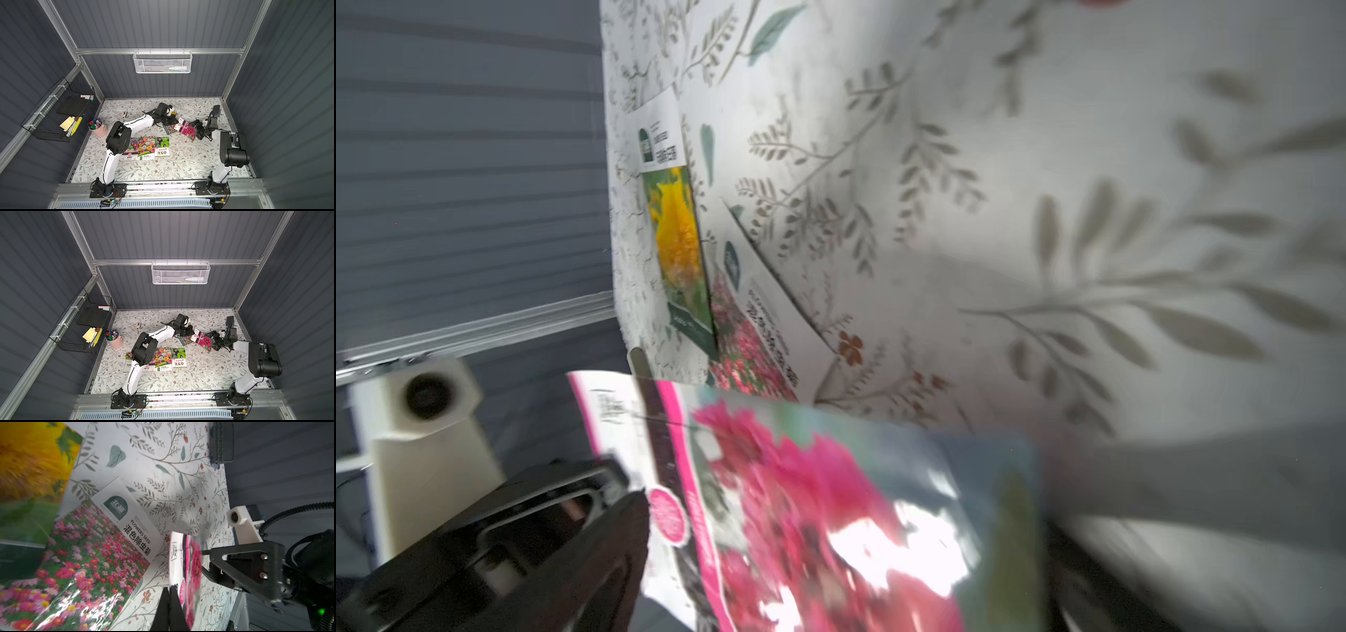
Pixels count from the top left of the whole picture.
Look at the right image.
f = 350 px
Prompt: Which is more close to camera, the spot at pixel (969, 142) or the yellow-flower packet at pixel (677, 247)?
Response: Going with the spot at pixel (969, 142).

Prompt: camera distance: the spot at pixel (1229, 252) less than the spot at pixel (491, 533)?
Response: Yes.

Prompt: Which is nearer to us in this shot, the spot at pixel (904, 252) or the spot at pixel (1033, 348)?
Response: Should be the spot at pixel (1033, 348).

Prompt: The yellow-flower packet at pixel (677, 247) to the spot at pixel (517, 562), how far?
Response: About 20 centimetres, straight-line.

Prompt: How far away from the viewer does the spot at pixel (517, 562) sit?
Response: It's about 15 centimetres away.

